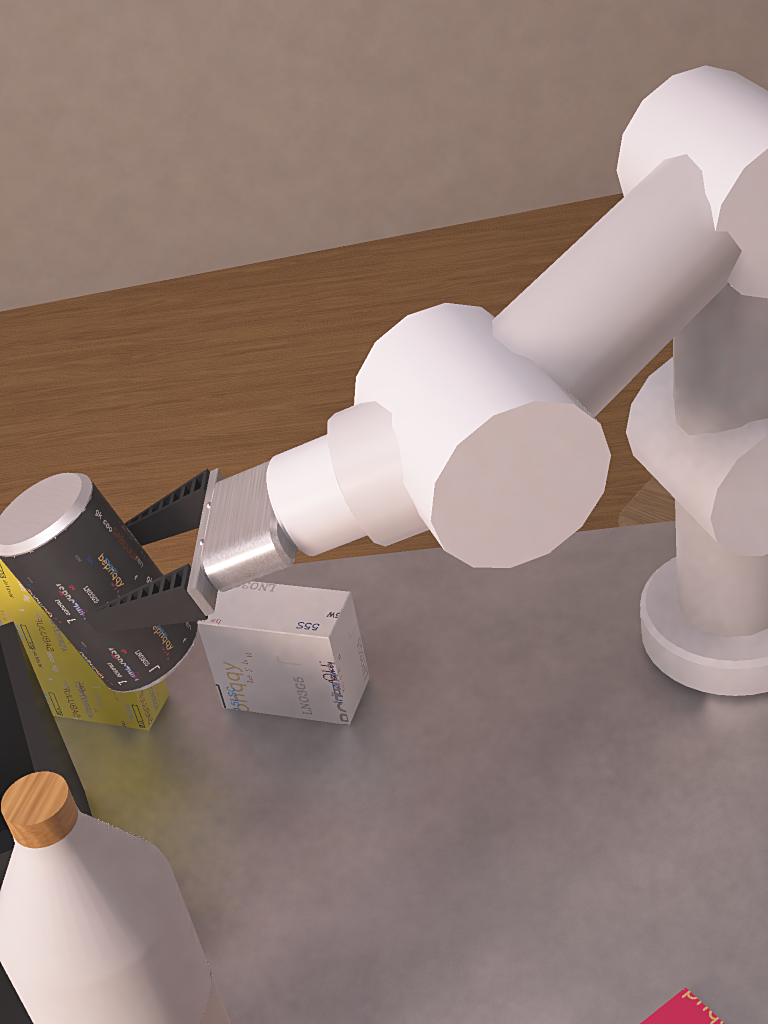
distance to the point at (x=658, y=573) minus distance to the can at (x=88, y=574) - 292 mm
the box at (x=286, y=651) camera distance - 1038 mm
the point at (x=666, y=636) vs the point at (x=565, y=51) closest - The point at (x=666, y=636)
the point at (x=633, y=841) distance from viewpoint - 956 mm
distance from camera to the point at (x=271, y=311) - 3178 mm
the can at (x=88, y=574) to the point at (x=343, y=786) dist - 304 mm
